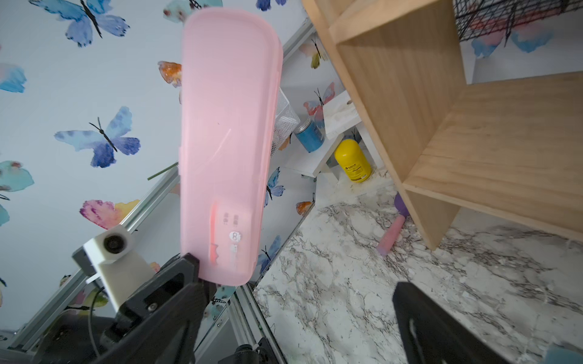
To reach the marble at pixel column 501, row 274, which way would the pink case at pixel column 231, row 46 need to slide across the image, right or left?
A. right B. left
A. right
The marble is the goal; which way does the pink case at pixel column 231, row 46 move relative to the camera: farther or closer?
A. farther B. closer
A. farther
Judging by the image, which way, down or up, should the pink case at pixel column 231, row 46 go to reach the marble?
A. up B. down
B. down
